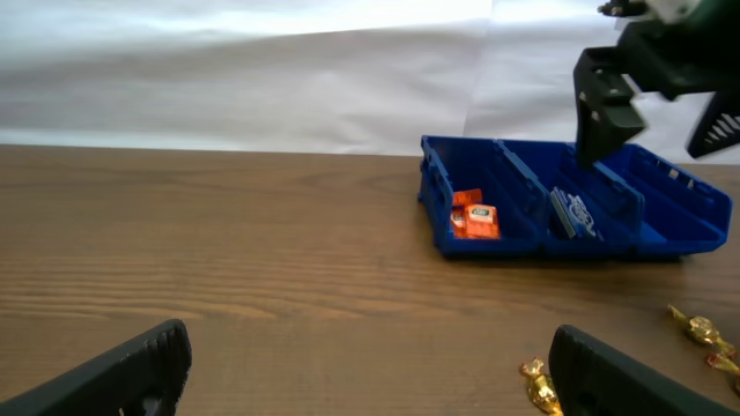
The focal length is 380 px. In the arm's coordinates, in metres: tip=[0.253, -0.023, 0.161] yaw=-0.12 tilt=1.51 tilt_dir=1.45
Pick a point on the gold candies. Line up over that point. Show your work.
Gold candies: pixel (538, 387)
Spot straight below the gripper: below the image
Offset right in the image ≈ 0.133 m
Offset up in the image ≈ 0.114 m
Image right, in the arm's axes = (cos(yaw), sin(yaw)) = (cos(-0.12), sin(-0.12)) = (0.993, -0.120)
Image up, in the arm's axes = (-sin(yaw), cos(yaw)) = (0.120, 0.993)
Move = offset right · image right + offset up · image up = 0.133 · (0.993, -0.120) + 0.114 · (0.120, 0.993) = (0.146, 0.097) m
Target = tip + move = (0.253, -0.023) + (0.146, 0.097) = (0.399, 0.074) m
Length of the move = √(0.146² + 0.097²) = 0.175 m
Lined up already (within 0.02 m)? 0.175 ≥ 0.02, so no
